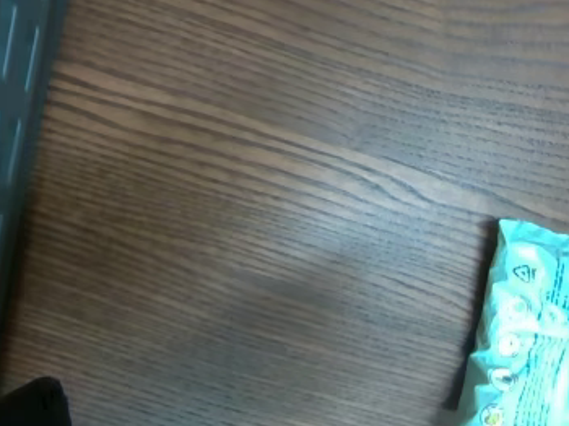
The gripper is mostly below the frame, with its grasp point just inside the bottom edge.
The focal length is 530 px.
(1) What's the depth to the green packet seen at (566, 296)? (Unit: inches)
Solution: About 10 inches
(2) left or right to line up w/ the green packet?
Solution: Right
